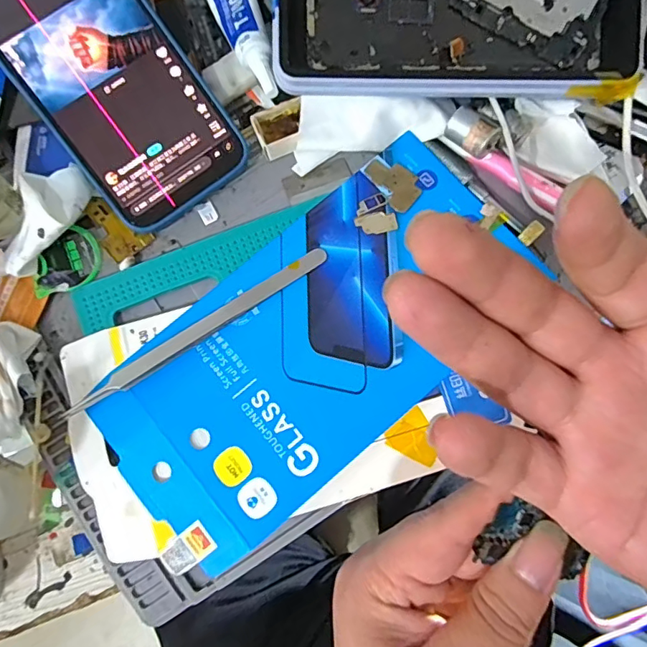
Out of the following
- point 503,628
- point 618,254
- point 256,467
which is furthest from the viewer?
point 256,467

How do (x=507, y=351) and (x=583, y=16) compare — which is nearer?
(x=507, y=351)

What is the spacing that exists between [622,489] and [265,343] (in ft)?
0.555

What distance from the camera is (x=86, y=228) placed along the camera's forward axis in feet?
0.918

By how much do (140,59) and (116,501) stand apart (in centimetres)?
23.2

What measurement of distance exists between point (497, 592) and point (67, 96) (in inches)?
11.90

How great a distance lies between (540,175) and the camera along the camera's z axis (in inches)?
11.01

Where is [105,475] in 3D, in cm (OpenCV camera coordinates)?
(-11.1, 7.8, 25.7)

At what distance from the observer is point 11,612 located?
10.02 inches

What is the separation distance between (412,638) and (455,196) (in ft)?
0.684

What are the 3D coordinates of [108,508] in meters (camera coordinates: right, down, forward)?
(-0.109, 0.094, 0.256)

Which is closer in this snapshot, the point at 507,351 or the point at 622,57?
the point at 507,351

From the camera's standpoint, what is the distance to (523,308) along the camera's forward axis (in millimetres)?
135

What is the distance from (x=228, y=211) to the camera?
28.9cm

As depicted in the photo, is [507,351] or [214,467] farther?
[214,467]

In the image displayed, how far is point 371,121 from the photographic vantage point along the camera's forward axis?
27.5 cm

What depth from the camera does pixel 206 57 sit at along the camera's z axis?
0.295 m

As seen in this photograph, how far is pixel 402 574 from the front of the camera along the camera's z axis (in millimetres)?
180

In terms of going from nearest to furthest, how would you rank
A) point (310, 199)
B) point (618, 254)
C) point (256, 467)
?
point (618, 254) < point (256, 467) < point (310, 199)

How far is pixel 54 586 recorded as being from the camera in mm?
257

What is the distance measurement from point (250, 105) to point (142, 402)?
0.181m

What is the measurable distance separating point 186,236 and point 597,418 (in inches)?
8.83

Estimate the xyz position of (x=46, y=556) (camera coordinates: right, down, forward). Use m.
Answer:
(-0.143, 0.120, 0.260)
